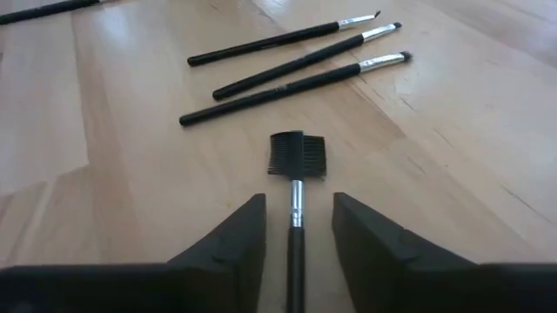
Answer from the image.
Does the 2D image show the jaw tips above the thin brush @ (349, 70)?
No.
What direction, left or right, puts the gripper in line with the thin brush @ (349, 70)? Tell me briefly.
Right, as far as I can tell.
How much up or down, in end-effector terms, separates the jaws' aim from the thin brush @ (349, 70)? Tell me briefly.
Target offset 0.046 meters up.
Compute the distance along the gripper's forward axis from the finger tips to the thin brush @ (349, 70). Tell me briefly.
Around 0.069 meters to go.
